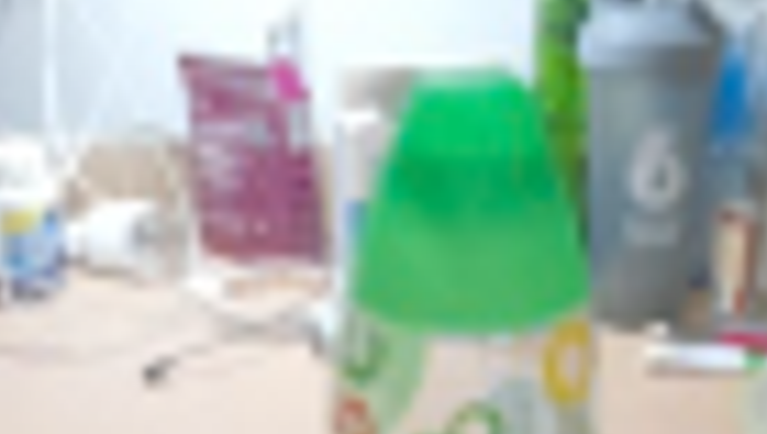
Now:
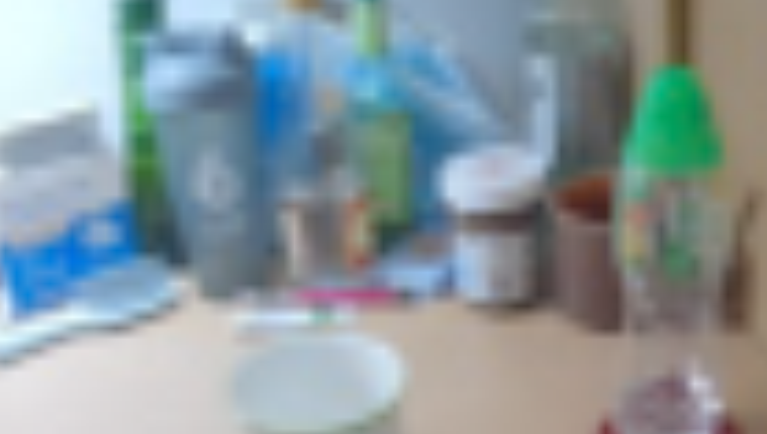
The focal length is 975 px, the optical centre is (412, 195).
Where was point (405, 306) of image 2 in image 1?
out of view
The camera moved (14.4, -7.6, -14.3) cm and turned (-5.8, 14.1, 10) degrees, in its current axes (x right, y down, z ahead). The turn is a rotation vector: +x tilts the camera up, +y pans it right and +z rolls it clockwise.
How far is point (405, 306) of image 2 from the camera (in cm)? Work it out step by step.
Match in image 1: out of view, so can't triangulate
Estimated depth ≈ 76.7 cm
